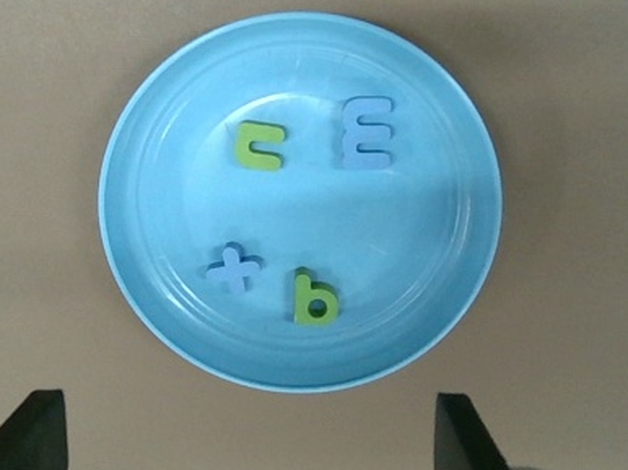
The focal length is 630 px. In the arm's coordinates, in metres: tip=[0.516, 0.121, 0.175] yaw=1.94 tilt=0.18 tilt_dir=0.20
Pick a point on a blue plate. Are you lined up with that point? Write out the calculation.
Blue plate: pixel (301, 195)
Going straight down, the gripper lands at: (280, 219)
Gap right in the picture ~ 0.011 m
Gap up in the picture ~ 0.013 m
Picture right, in the arm's axes = (cos(yaw), sin(yaw)) = (cos(1.94), sin(1.94)) = (-0.361, 0.933)
Picture up, in the arm's axes = (-sin(yaw), cos(yaw)) = (-0.933, -0.361)
Move = gap right * picture right + gap up * picture up = 0.011 * (-0.361, 0.933) + 0.013 * (-0.933, -0.361) = (-0.016, 0.006) m
Target = tip + move = (0.516, 0.121) + (-0.016, 0.006) = (0.500, 0.127) m
Length of the move = sqrt((-0.016)**2 + 0.006**2) = 0.017 m
Lined up (within 0.02 m)? 0.017 < 0.02, so yes
